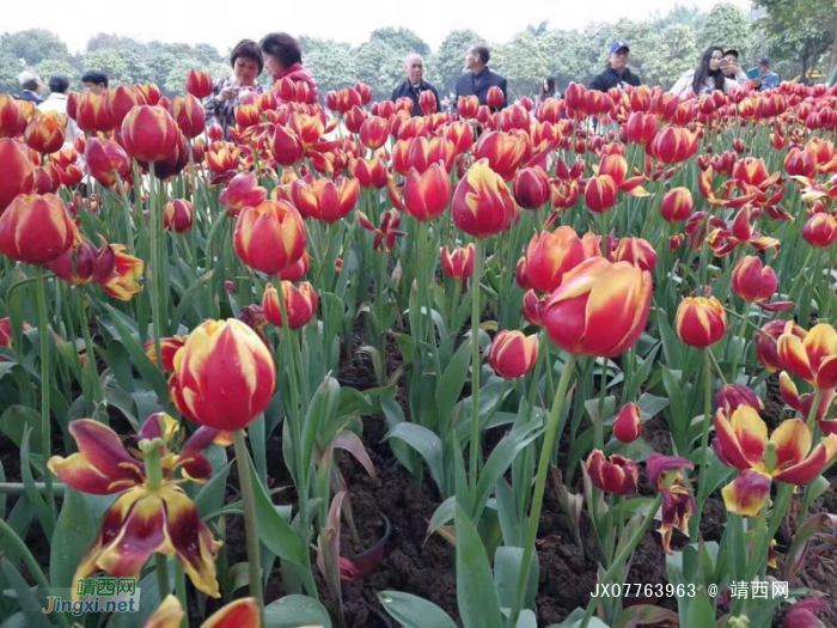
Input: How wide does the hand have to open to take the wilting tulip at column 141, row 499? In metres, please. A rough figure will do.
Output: I'd estimate 0.11 m.
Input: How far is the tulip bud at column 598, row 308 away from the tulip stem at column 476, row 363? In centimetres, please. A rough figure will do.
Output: ~22 cm
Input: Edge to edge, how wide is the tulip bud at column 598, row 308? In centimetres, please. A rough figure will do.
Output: Just about 6 cm.
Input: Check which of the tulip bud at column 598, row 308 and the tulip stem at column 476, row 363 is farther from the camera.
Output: The tulip stem sits farther back.
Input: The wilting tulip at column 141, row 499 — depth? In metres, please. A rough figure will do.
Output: Its depth is about 0.56 m.
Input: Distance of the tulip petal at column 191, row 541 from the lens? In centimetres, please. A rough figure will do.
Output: That's 56 cm.
